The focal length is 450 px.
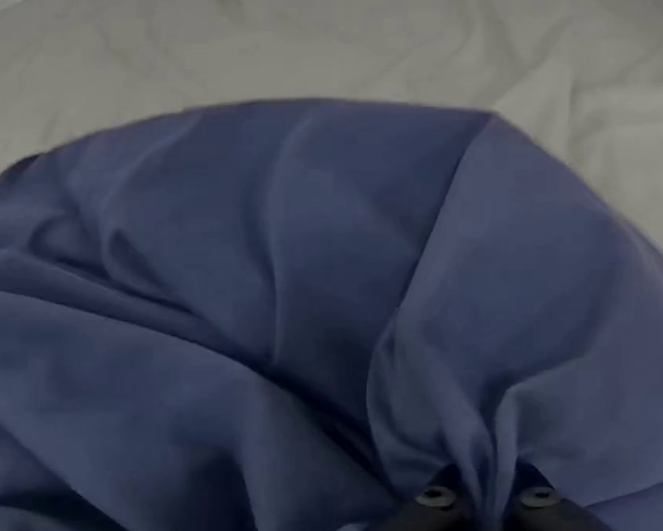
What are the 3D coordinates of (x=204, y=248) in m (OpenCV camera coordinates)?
(-0.052, -0.007, 0.178)

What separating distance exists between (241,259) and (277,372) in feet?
0.147

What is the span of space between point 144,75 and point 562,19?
1.411ft

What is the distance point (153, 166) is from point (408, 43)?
0.828 feet

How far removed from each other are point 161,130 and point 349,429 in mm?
157

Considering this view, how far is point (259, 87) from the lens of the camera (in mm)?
305

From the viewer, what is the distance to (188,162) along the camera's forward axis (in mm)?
190

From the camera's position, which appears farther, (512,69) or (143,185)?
(512,69)

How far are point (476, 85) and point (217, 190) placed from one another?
21.0 centimetres

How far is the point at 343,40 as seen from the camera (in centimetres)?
35.4

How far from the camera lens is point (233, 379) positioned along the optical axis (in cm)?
15.0

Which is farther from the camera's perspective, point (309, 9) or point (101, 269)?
point (309, 9)

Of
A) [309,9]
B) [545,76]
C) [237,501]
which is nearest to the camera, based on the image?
[237,501]

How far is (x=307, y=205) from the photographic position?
0.168 m

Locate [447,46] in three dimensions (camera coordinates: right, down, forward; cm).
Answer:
(8.8, -18.6, 34.2)

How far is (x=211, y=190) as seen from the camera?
0.605 ft

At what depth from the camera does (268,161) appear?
0.600 feet

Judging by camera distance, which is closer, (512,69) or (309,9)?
(512,69)

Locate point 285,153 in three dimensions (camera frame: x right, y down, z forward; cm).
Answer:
(-2.0, -4.5, 18.1)

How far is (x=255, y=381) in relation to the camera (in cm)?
15.0

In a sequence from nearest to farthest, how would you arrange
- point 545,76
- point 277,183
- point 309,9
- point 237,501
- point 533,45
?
point 237,501 < point 277,183 < point 545,76 < point 533,45 < point 309,9

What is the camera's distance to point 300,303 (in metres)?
0.158

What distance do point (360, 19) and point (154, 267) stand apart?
1.063 feet
